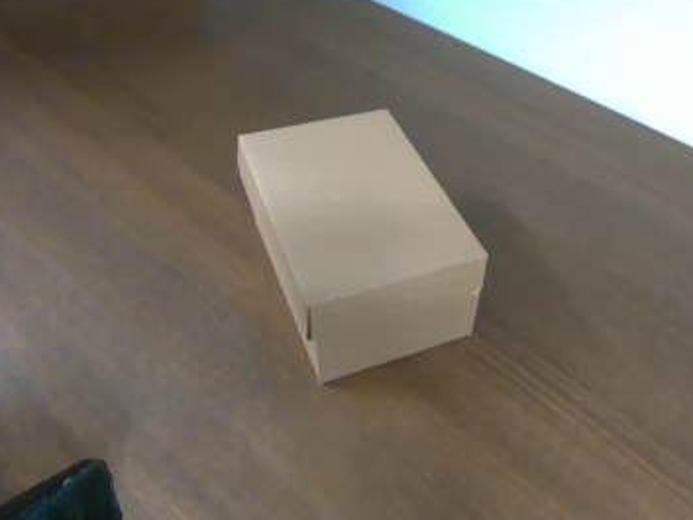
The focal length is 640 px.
Question: Let me know whether the surface at (38,379) is farther from the camera than 70 centimetres. Yes or no?
Answer: No.

Question: depth of the surface at (529,146)
Write numbers in words.
Answer: Seventy-one centimetres.

Question: How far from the surface at (529,146) is the surface at (38,379)? Write numbers in words.
Answer: Fifty-three centimetres.

Question: From the camera, how far is the surface at (446,10)? Write numbers in words.
Answer: Eighty-eight centimetres.

